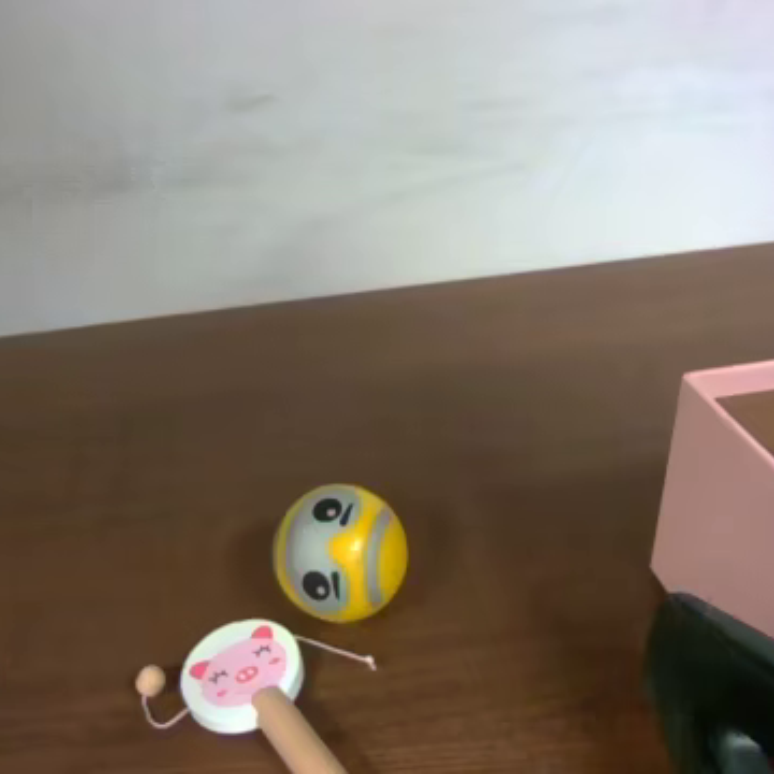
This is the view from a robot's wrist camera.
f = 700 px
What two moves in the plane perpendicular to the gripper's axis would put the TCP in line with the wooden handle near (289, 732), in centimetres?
left: 1.2 cm, then down: 15.3 cm
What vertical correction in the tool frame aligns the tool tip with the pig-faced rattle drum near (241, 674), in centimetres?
down: 15.5 cm
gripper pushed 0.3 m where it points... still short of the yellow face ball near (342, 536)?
no
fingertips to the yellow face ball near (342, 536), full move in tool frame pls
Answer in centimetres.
right: 0.8 cm, then down: 10.5 cm, then forward: 15.6 cm
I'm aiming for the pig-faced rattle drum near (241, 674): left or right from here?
left
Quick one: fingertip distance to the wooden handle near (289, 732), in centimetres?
about 18.5 cm
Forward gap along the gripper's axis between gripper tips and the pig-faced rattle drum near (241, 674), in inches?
about 5.2 in
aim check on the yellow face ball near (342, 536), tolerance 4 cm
no
